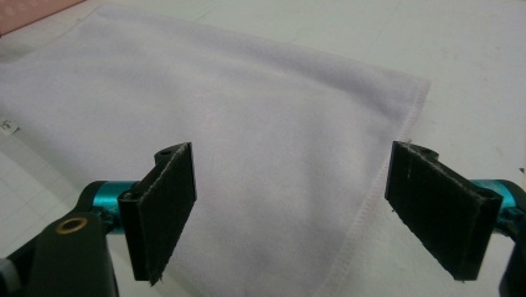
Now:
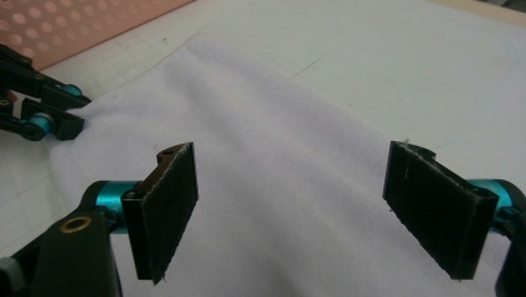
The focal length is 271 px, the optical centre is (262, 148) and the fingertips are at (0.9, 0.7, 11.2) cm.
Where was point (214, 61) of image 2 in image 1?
[121, 19]
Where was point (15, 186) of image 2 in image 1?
out of view
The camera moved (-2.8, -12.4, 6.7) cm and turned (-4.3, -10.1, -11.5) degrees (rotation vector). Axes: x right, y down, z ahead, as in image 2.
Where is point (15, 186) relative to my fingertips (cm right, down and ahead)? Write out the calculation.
In image 1: out of view, so can't triangulate
Estimated depth ≈ 20.4 cm
Right of the camera ≈ -18.8 cm
Down from the camera ≈ 2.9 cm
Offset = (right, down, depth) − fingertips = (-18.8, 2.9, 20.4) − (0.9, 0.7, 11.2) = (-19.7, 2.2, 9.2) cm
Between the fingers? no
